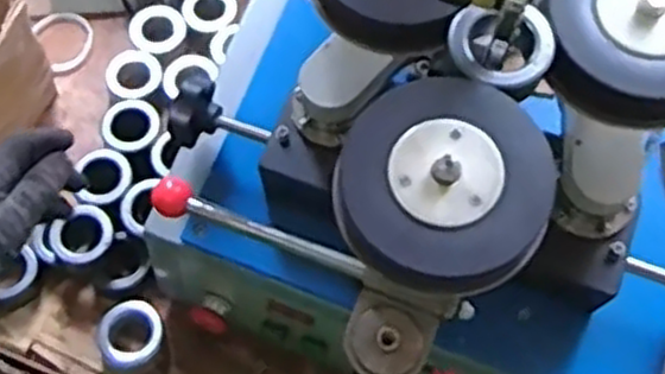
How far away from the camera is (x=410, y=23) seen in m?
0.60

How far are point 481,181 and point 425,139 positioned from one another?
0.04 meters

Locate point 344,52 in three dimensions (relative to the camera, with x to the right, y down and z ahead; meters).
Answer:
(0.010, -0.107, 0.688)

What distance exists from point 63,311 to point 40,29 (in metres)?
0.37

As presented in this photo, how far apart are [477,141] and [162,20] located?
61.3 centimetres

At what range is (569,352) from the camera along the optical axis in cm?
72.5

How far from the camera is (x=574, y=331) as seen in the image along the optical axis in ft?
2.40

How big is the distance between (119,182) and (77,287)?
0.410 feet

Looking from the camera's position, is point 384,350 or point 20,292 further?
point 20,292

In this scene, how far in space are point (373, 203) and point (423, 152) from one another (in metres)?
0.04

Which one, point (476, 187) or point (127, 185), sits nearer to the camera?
point (476, 187)

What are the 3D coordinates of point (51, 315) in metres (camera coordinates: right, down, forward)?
(-0.303, 0.139, 0.918)

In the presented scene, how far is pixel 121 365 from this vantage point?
86.1cm

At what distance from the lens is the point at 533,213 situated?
0.54m

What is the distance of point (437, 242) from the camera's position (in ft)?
1.77

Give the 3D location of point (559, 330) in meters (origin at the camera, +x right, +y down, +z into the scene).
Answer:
(0.186, 0.118, 0.737)

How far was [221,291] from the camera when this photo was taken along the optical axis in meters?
0.87

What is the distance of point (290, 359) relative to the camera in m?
0.93

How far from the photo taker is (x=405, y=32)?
61.0 centimetres

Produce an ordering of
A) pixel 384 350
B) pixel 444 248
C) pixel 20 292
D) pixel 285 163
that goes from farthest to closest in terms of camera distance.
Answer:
1. pixel 20 292
2. pixel 285 163
3. pixel 384 350
4. pixel 444 248

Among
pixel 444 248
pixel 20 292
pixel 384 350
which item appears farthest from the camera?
pixel 20 292

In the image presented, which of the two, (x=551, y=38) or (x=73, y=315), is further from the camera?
(x=73, y=315)

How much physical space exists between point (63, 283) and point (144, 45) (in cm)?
30.2
